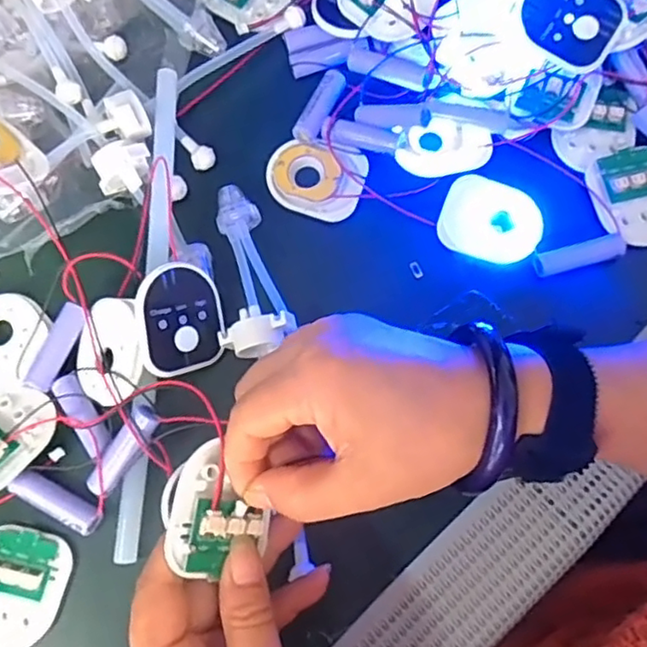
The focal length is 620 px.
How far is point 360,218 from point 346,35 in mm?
114

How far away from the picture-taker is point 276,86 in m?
0.40

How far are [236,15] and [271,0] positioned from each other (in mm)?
25

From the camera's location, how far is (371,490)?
23.2 centimetres

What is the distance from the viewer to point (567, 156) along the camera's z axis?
368 mm

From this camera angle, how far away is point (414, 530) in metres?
0.32

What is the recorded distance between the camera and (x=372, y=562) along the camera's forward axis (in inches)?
12.57

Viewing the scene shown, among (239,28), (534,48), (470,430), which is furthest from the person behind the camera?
(239,28)

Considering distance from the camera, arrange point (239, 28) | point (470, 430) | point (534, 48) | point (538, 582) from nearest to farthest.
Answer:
point (470, 430), point (538, 582), point (534, 48), point (239, 28)

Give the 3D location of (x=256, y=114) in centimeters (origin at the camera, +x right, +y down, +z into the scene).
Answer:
(-4.2, -13.2, 39.6)

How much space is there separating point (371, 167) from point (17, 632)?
312 millimetres

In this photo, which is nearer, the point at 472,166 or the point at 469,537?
the point at 469,537

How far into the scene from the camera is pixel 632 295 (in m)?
0.34

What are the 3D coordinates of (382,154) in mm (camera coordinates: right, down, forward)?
(36, -101, 369)

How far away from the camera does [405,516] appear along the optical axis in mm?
321

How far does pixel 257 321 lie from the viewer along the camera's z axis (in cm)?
33.5

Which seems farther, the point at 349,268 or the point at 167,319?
the point at 349,268

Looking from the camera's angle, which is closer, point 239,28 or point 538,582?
point 538,582

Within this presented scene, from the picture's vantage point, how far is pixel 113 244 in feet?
1.31

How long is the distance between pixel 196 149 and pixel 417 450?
0.24 metres

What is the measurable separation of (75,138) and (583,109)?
11.52 inches

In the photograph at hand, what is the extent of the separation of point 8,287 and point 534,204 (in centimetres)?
30.6

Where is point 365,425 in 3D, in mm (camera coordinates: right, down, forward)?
(16, 37, 226)
